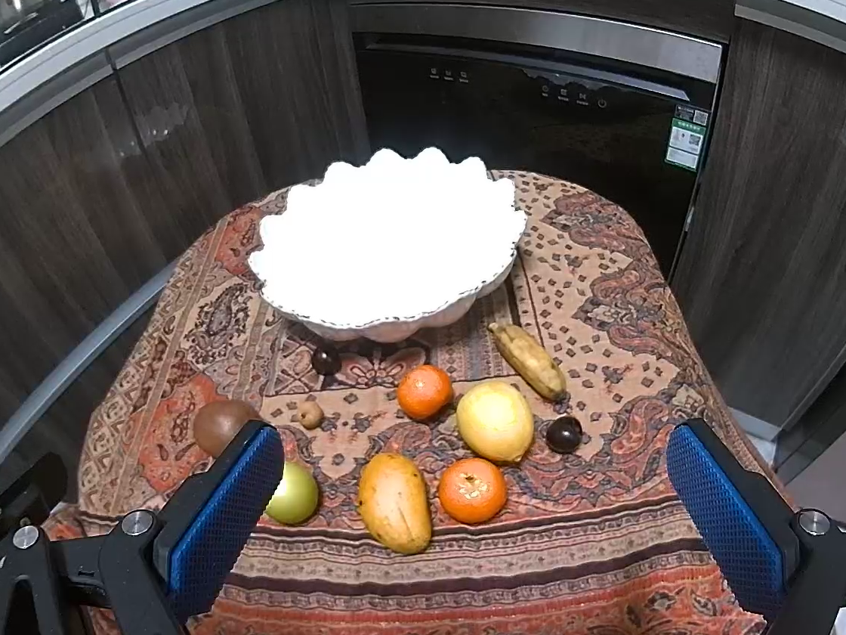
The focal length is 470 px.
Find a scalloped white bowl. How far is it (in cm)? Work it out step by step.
Position in the image: (347, 261)
Endpoints: (262, 286), (514, 202)
Size in pixels = sqrt((514 - 262)^2 + (286 - 202)^2) = 266 px
True size: about 27.4 cm
Depth = focal length * true size / size in pixels = 470 * 27.4 / 266 = 48.4 cm
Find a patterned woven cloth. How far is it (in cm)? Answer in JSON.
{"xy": [582, 617], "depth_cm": 24.8}
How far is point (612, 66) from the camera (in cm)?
53.0
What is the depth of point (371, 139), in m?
0.857
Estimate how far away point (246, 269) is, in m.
0.525
